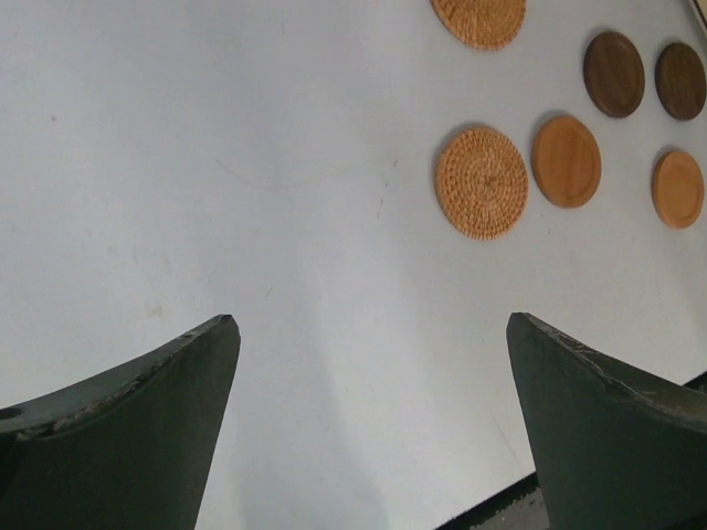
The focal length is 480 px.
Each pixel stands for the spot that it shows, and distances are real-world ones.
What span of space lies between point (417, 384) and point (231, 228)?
194 mm

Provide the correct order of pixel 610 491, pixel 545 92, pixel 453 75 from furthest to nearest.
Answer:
pixel 545 92
pixel 453 75
pixel 610 491

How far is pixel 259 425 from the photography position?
1.107 feet

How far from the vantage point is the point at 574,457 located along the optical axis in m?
0.097

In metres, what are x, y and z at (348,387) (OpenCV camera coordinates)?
(-0.003, 0.093, 0.365)

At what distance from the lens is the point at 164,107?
1.026ft

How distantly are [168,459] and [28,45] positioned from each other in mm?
290

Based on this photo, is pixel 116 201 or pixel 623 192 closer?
pixel 116 201

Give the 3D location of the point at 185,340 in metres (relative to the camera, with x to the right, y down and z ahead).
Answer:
(-0.041, 0.018, 0.117)

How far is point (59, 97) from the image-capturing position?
11.39 inches

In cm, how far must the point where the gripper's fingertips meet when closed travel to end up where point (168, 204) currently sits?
21.5

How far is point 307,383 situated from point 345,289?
75 millimetres

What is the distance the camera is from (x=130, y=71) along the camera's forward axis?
0.305 metres

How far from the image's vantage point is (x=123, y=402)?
84mm

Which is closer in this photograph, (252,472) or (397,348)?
(252,472)

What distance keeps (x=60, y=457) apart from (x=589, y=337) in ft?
1.625

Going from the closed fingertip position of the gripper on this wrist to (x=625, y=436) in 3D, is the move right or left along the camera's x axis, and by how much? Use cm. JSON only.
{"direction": "right", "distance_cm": 4.0}

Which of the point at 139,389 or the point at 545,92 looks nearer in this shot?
the point at 139,389

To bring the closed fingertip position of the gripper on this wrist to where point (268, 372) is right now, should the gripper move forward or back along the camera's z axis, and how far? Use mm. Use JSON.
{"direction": "forward", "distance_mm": 191}

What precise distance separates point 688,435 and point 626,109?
52.9cm

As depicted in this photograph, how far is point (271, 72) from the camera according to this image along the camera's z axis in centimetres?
34.1

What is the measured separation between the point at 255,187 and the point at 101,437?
0.899 ft

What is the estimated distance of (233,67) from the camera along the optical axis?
0.330 metres

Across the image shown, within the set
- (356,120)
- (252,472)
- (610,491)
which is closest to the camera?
(610,491)

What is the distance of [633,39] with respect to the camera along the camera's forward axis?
502 millimetres

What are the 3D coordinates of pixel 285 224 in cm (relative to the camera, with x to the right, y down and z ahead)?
(-4.8, -2.9, 34.5)

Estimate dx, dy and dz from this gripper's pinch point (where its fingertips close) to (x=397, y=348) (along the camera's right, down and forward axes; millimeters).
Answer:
(30, 48, 233)
